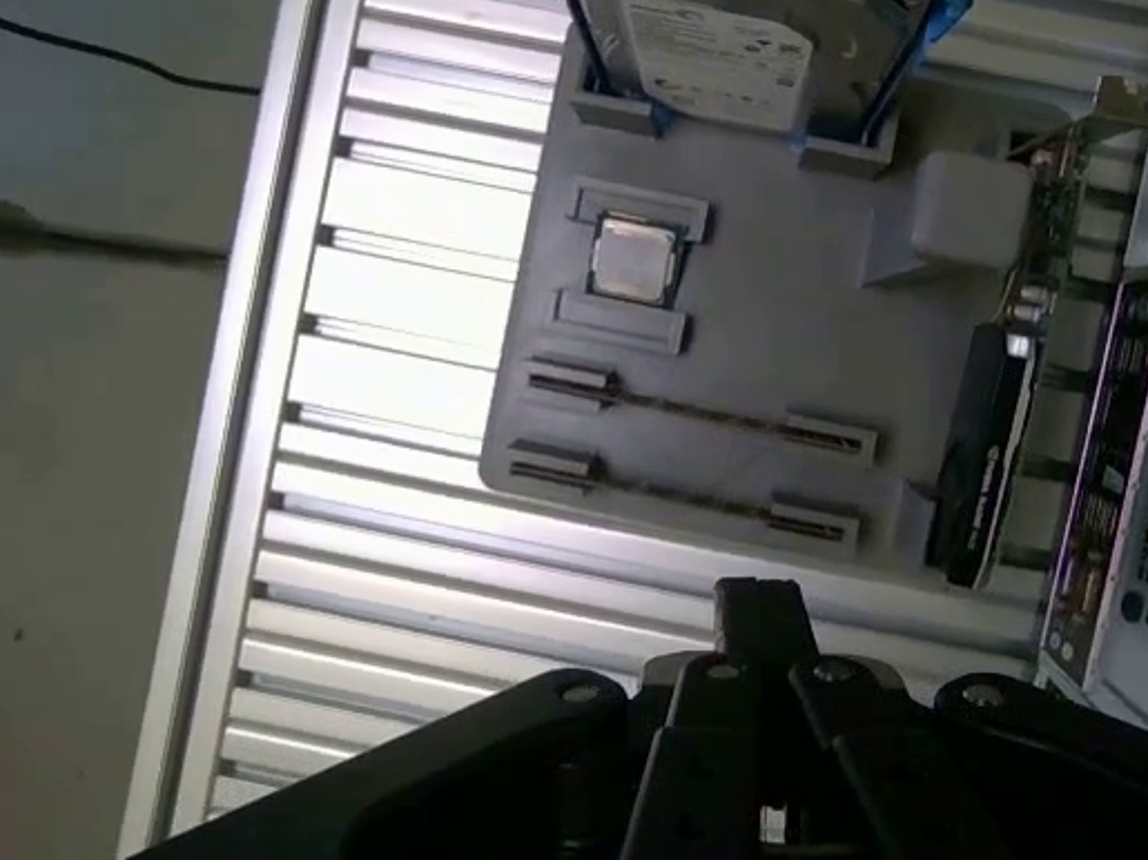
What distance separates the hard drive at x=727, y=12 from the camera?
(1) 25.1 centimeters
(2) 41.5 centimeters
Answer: 1
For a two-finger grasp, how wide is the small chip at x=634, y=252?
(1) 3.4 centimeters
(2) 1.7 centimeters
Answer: 1
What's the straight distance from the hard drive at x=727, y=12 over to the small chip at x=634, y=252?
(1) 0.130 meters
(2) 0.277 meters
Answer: 1
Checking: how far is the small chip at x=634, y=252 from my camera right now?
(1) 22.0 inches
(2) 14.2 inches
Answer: 2
